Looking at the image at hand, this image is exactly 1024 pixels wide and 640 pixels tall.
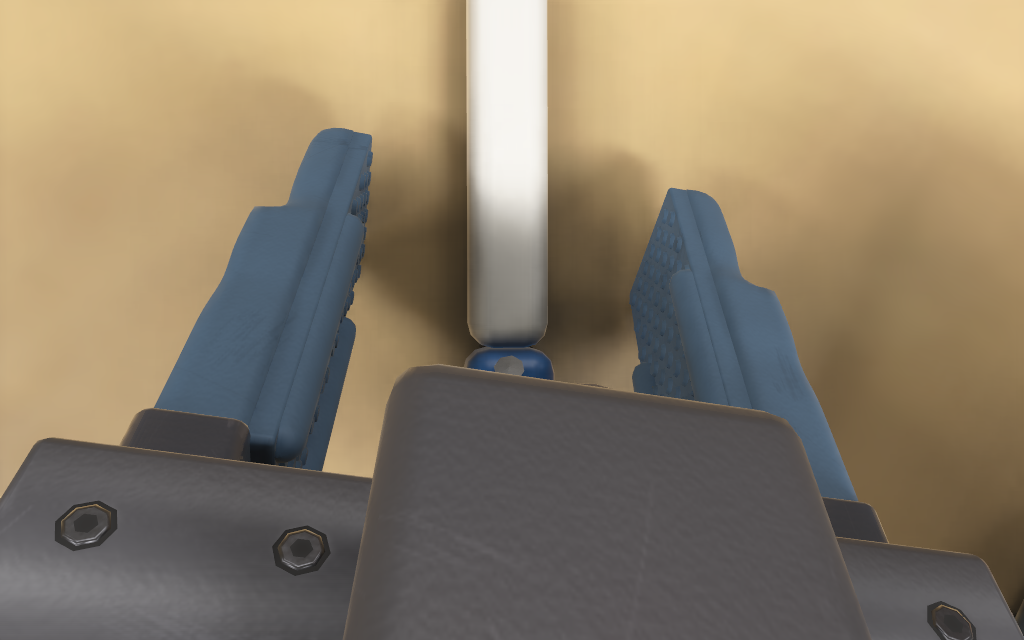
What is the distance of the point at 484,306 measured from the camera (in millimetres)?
152

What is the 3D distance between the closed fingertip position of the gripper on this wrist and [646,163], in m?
0.036

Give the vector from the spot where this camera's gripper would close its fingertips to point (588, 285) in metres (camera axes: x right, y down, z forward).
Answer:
(0.017, 0.013, 0.013)

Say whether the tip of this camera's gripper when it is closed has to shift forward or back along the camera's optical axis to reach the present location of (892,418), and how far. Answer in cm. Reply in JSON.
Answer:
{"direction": "forward", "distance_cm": 2.0}

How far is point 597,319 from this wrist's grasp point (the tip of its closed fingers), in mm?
31

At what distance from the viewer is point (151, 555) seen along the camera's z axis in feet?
0.211

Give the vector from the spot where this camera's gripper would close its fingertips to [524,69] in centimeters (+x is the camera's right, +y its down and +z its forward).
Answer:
(0.3, -2.9, -0.5)

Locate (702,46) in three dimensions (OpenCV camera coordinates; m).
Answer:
(0.042, -0.060, 0.172)

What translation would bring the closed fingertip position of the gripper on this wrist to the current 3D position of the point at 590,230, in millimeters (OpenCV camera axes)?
(17, 1, 13)

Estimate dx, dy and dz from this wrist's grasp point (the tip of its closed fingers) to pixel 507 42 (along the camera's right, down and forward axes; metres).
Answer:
(-0.001, -0.034, -0.006)

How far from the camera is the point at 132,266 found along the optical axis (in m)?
0.160

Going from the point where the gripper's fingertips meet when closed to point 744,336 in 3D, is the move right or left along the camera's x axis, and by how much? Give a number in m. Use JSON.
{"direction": "right", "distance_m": 0.035}

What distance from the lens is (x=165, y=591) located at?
0.062 meters

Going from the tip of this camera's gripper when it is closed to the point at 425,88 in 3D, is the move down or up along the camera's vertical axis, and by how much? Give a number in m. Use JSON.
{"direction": "up", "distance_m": 0.029}

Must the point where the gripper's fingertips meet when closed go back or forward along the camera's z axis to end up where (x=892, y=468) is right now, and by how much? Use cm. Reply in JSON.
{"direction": "forward", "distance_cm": 2.1}

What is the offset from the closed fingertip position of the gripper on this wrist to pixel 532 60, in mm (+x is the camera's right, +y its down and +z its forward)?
(4, -31, -5)

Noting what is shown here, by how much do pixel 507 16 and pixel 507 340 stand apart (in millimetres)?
63

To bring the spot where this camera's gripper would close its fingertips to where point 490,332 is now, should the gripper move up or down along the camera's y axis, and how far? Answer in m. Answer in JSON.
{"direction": "down", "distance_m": 0.023}
